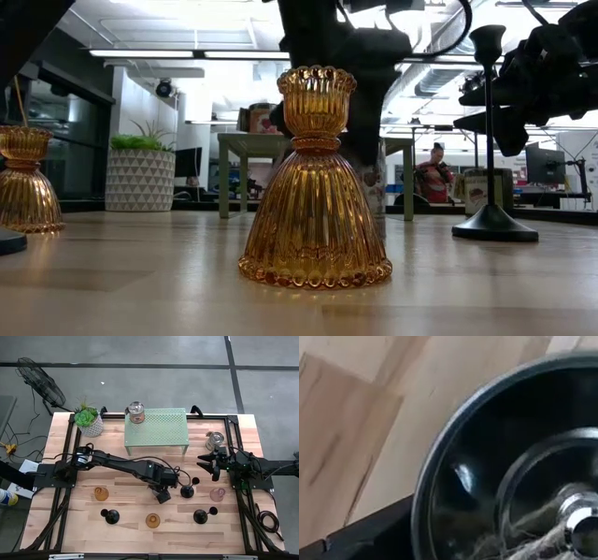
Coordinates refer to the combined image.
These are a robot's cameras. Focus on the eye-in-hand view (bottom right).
Query: please estimate depth for the surface at (x=589, y=422)
Result: About 3.2 inches.
Query: the camera and the surface at (x=579, y=426) less than 1.5 inches apart? Yes or no?
Result: No.
Query: What's the extra depth of the surface at (x=354, y=375) beyond the surface at (x=516, y=482)?
Result: About 3.5 inches.
Query: How far into the scene is the shiny silver cup at (x=584, y=511), counting from the camera?
Result: About 3.0 inches.
Query: Please tell me the depth of the surface at (x=478, y=340) as seen from the camera.
Result: About 6.5 inches.
Query: Can you measure the surface at (x=478, y=340) to the shiny silver cup at (x=584, y=511)?
Result: About 4.2 inches.
Query: Say how far the surface at (x=579, y=426) is from the surface at (x=589, y=422).
Result: About 0.1 inches.
